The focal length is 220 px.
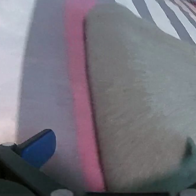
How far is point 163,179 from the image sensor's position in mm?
126

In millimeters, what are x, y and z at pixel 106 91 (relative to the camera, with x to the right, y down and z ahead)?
(7, -5, 175)

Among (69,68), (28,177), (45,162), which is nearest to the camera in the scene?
(28,177)

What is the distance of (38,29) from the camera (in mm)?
216

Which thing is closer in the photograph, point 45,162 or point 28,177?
point 28,177

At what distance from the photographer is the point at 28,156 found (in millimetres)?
107

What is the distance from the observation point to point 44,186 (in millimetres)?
69

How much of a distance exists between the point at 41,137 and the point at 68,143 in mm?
29

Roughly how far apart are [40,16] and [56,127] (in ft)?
0.481

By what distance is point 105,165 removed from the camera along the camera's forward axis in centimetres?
14.1

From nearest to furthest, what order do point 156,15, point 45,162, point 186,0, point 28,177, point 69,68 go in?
point 28,177
point 45,162
point 69,68
point 156,15
point 186,0

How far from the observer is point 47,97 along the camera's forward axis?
16.3 centimetres

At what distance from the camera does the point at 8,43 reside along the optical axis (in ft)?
0.601

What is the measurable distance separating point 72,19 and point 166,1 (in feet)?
1.473

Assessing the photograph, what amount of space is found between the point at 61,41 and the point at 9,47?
5.9 cm

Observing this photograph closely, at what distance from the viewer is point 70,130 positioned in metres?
0.153

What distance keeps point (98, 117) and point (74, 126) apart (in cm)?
2.0

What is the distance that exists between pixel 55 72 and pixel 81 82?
0.079ft

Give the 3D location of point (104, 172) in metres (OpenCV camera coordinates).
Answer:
(0.004, 0.049, 0.139)

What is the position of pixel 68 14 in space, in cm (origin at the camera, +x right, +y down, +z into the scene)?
(-4.0, -10.7, 26.6)

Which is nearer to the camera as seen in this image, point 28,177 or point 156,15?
point 28,177

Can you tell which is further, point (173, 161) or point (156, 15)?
point (156, 15)

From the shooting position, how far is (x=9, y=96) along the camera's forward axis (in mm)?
148
